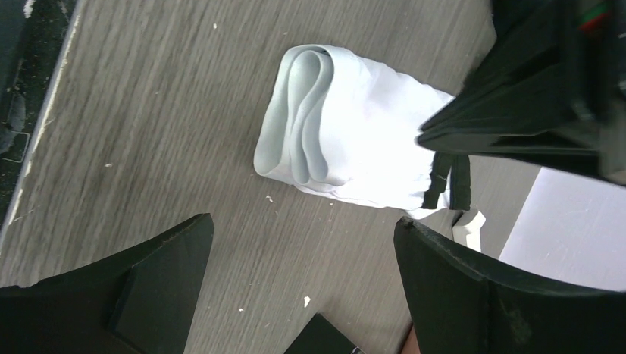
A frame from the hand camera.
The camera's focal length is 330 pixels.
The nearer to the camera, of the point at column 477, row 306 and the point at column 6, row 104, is the point at column 477, row 306.
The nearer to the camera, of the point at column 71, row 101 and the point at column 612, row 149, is the point at column 612, row 149.
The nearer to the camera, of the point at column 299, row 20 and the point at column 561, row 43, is the point at column 561, row 43.
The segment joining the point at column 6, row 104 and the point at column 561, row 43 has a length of 0.19 m.
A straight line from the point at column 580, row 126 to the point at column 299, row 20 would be 0.13 m long.
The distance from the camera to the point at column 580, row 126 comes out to 0.10 m.
